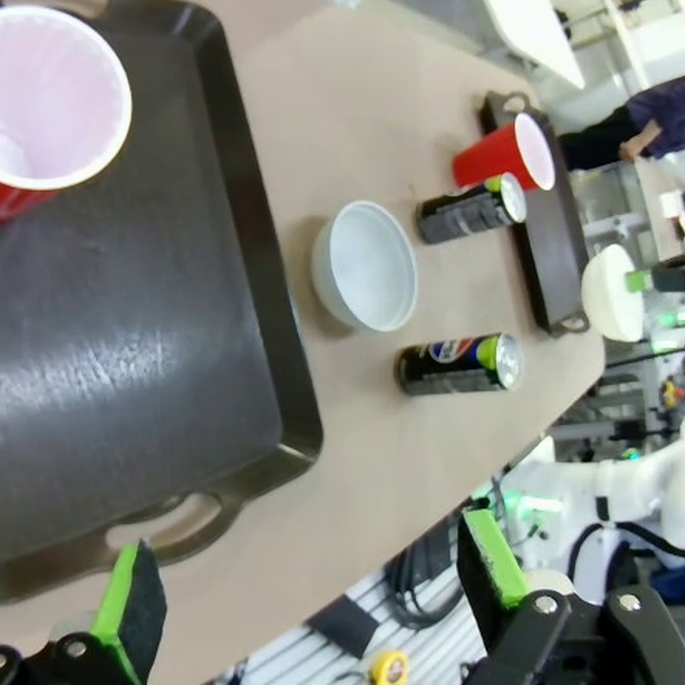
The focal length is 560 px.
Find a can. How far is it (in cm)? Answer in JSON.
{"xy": [477, 364], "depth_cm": 46.9}
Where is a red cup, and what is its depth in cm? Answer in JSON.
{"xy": [515, 150], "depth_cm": 56.1}
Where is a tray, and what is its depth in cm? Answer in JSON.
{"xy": [99, 364], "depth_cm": 35.8}
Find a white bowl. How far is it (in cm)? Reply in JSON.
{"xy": [364, 266], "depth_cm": 51.8}
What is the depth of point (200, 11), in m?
0.413
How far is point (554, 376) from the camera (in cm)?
78.8
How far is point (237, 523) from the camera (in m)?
0.409
